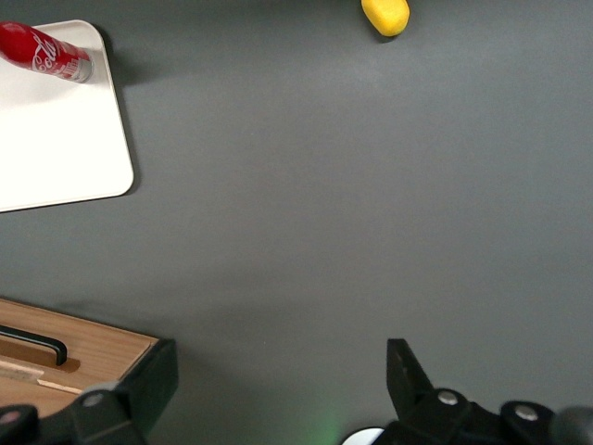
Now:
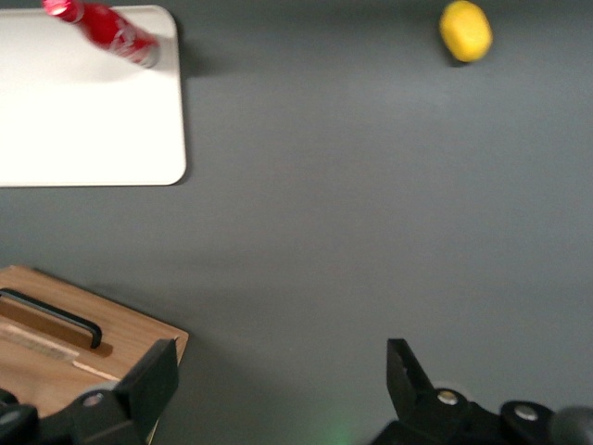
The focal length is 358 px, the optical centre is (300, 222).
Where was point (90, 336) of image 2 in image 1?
[54, 353]
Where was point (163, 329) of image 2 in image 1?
[135, 339]
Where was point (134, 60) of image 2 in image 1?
[65, 76]
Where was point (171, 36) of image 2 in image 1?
[100, 48]
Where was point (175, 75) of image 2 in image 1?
[110, 86]
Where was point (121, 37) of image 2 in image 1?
[41, 53]
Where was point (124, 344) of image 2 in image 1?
[93, 357]
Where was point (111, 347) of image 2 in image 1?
[79, 362]
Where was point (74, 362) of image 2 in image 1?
[39, 381]
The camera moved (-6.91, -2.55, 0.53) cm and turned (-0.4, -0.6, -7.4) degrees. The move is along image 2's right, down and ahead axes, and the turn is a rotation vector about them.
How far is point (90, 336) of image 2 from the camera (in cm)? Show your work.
In image 1: (54, 353)
Lens distortion: small
With the camera's turn undone = (54, 353) rotated by (0.4, 0.6, 7.4) degrees = (46, 317)
Disparity in x = 46 - 90 = -44 px
Pixels from centre = 46 - 300 = -254 px
Depth = (focal length * move right - pixels from centre * move ahead) / disparity = (358 * (-6.91) - (-254) * 0.53) / (-44) = (-2473.78 - (-134.62)) / (-44) = -2339.16 / (-44) = 53.2 cm
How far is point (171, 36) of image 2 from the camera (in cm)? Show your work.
In image 1: (100, 48)
Lens distortion: small
With the camera's turn undone = (100, 48) rotated by (0.4, 0.6, 7.4) degrees = (128, 22)
Disparity in x = 128 - 171 = -43 px
Pixels from centre = 128 - 300 = -172 px
Depth = (focal length * move right - pixels from centre * move ahead) / disparity = (358 * (-6.91) - (-172) * 0.53) / (-43) = (-2473.78 - (-91.16)) / (-43) = -2382.62 / (-43) = 55.4 cm
